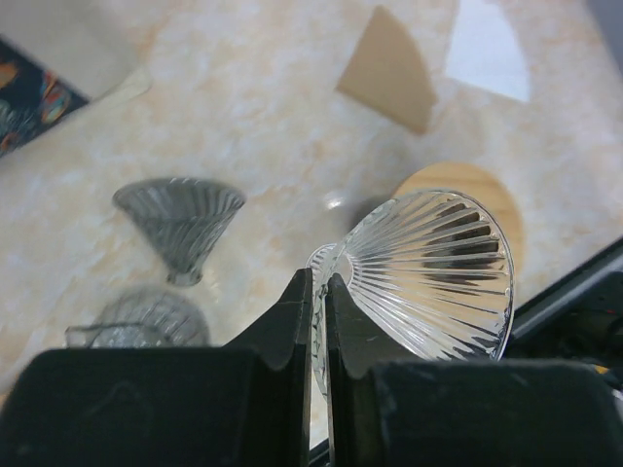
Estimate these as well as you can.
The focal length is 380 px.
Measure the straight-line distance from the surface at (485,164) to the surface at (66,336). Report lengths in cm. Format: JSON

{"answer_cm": 48.6}

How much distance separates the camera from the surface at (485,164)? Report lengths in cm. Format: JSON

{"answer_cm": 45.8}

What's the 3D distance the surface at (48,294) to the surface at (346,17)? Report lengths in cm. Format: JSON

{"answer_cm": 42.2}

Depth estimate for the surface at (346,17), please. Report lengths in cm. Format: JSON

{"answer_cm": 42.9}

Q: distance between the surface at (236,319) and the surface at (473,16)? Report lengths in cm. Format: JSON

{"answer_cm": 45.7}

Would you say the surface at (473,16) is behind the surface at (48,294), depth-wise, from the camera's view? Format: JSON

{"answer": true}

